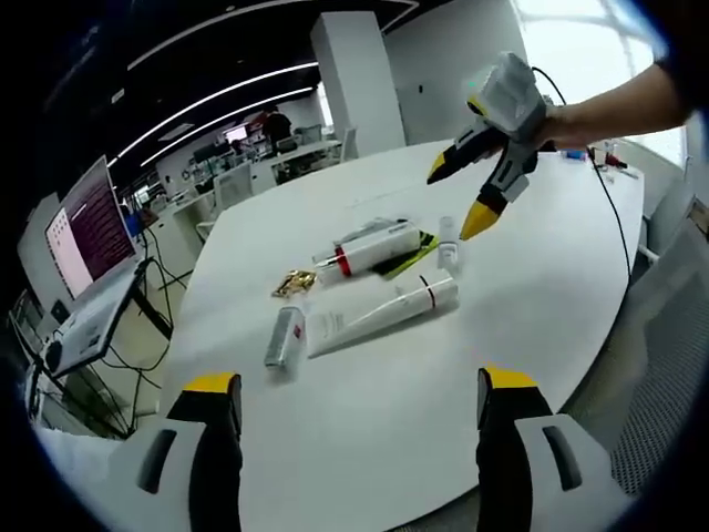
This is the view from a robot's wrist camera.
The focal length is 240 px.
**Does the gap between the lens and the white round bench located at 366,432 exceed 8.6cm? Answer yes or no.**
Yes

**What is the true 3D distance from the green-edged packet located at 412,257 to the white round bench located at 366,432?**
I get 25.6cm.

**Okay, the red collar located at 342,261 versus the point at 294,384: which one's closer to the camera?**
Going with the point at 294,384.

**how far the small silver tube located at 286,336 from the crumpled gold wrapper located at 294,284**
I get 13.2cm.

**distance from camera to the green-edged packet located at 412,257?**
Its depth is about 35.5cm.

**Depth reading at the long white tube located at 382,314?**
The depth is 26.1cm.

